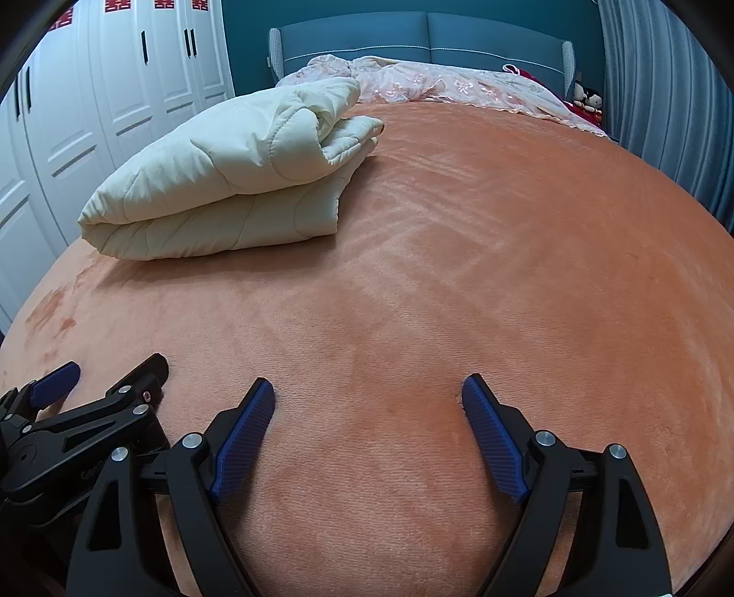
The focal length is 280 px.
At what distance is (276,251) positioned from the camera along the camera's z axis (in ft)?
0.64

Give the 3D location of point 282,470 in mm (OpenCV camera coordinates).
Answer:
(-33, 61, 92)

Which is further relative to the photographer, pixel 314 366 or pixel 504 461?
pixel 314 366

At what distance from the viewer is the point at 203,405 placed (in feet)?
0.37

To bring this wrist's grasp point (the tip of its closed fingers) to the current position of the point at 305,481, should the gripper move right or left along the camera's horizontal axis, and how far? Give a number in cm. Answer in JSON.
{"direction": "left", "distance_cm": 2.4}

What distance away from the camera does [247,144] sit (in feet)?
0.47

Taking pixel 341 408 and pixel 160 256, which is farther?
pixel 160 256

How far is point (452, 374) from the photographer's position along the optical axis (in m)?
0.12

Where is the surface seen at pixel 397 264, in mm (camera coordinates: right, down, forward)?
(19, -28, 177)

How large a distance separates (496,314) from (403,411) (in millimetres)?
75

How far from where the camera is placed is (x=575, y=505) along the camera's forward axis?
6.7 centimetres

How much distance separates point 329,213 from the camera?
0.18 meters

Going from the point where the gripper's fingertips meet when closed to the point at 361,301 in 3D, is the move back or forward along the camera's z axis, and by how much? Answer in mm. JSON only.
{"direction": "forward", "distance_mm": 27}

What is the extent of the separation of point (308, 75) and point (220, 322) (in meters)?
1.57

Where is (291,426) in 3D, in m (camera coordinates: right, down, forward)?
(-0.031, 0.047, 0.106)

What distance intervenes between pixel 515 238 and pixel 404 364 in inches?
5.62

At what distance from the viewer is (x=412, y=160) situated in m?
0.33

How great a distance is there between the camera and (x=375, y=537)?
73 millimetres

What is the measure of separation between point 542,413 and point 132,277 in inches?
12.49

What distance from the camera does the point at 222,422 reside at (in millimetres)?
79

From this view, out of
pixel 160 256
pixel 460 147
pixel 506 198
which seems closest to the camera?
pixel 160 256

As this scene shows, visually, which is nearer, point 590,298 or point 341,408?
point 341,408

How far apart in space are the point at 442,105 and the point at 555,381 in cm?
116.2

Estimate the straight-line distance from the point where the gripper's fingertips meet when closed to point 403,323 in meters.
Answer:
0.04

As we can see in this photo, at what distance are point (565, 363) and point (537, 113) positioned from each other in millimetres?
1443

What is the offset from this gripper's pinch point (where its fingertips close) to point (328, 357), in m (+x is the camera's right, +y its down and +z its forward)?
(-0.020, -0.014, 0.001)

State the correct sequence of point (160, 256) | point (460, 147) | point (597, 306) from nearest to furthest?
point (597, 306)
point (160, 256)
point (460, 147)
